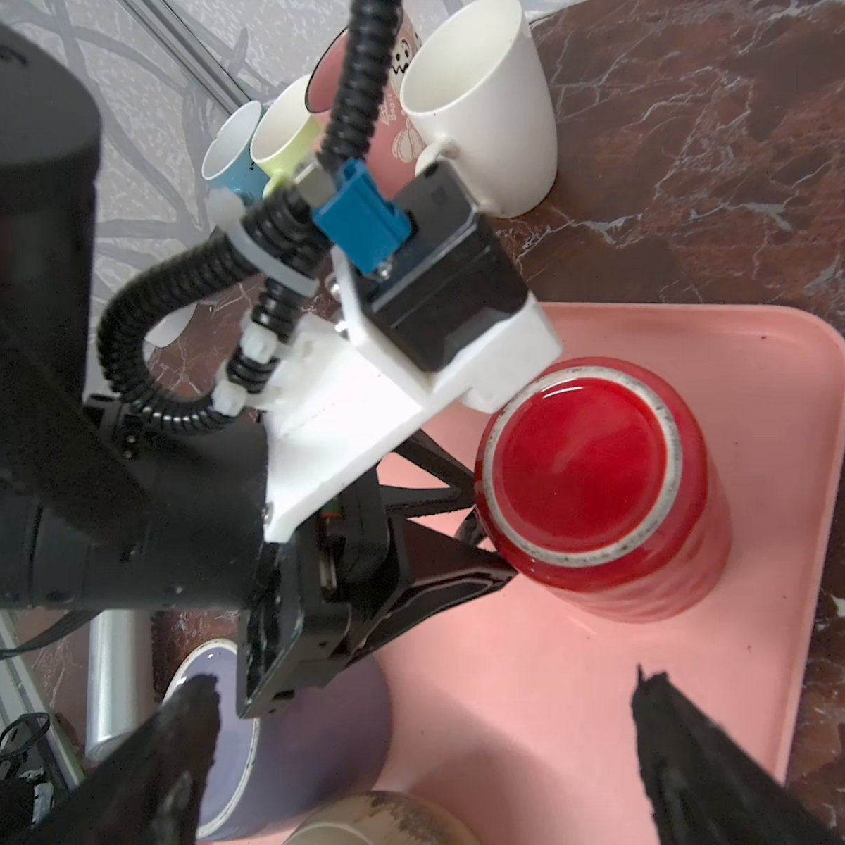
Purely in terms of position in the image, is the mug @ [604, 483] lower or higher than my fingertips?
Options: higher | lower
higher
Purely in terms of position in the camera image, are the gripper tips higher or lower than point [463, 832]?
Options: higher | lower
higher
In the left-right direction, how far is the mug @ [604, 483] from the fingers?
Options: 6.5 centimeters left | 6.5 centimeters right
6.5 centimeters right
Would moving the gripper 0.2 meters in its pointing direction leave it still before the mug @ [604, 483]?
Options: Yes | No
No
